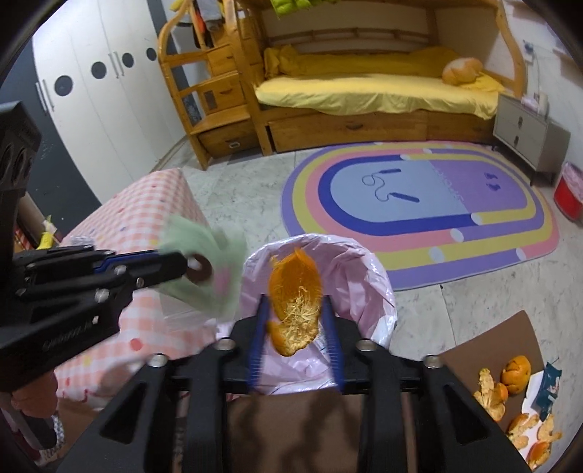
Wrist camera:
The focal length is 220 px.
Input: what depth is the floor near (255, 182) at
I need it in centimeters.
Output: 108.3 centimeters.
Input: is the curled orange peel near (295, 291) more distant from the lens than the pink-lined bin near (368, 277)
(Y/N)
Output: N.
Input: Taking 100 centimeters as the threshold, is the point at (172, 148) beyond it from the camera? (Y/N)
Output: Y.
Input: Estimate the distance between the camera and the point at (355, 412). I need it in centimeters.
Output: 18.9 centimeters.
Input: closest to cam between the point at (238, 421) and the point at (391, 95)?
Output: The point at (238, 421).
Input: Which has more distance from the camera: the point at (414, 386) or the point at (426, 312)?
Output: The point at (426, 312).
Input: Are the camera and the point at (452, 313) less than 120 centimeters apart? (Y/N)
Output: Y.
